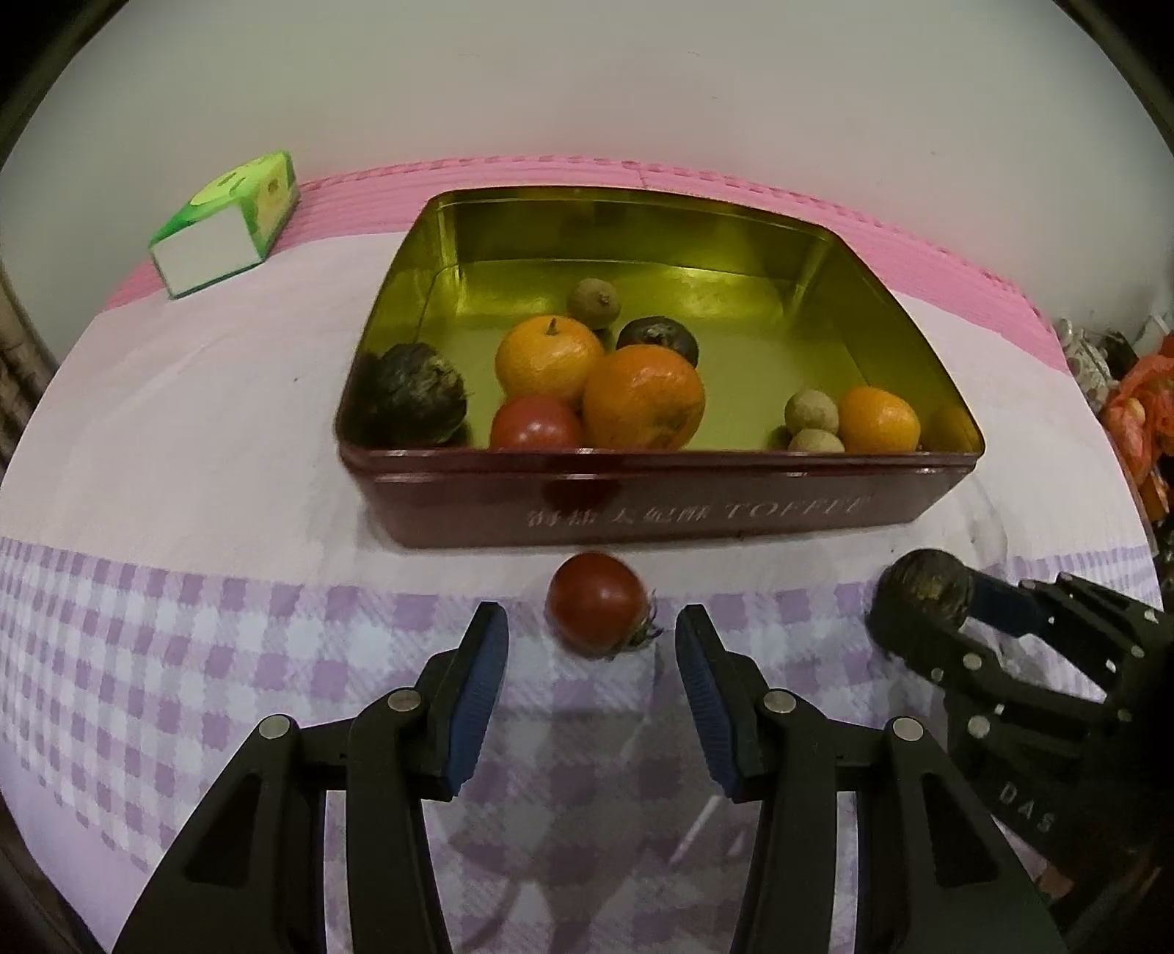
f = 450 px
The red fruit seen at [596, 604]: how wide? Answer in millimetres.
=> 28 millimeters
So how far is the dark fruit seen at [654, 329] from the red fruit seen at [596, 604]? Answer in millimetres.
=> 114 millimeters
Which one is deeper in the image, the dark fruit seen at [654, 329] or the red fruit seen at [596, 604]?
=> the dark fruit
